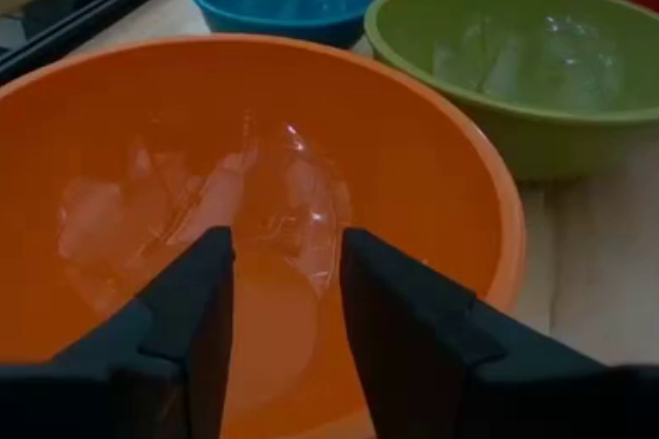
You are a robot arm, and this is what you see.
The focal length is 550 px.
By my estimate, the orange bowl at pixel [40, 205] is 26 centimeters from the camera.
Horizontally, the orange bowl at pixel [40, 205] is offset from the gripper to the left.
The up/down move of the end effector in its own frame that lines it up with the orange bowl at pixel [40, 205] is 5 centimeters down.
